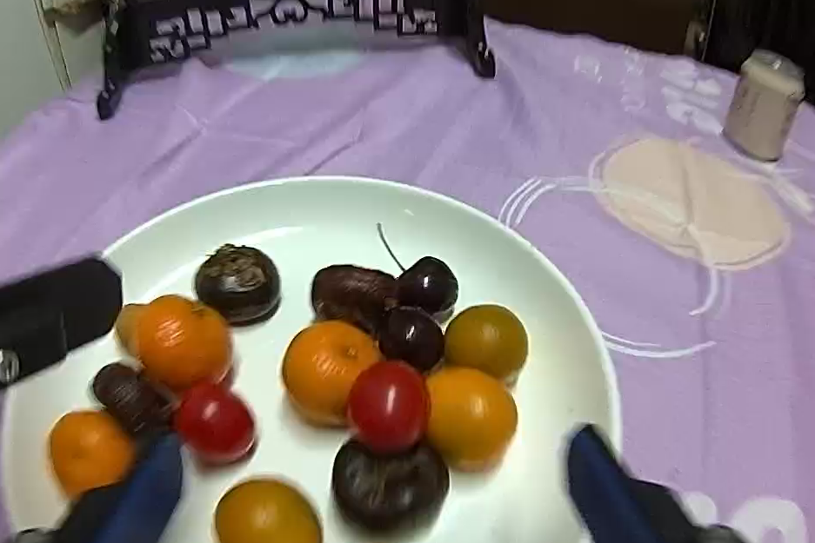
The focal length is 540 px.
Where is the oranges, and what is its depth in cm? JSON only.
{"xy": [330, 372], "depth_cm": 19.6}
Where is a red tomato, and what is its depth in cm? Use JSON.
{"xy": [387, 405], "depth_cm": 17.4}
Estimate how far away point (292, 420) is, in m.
0.22
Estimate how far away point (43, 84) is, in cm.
116.2
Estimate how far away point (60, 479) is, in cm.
17.1
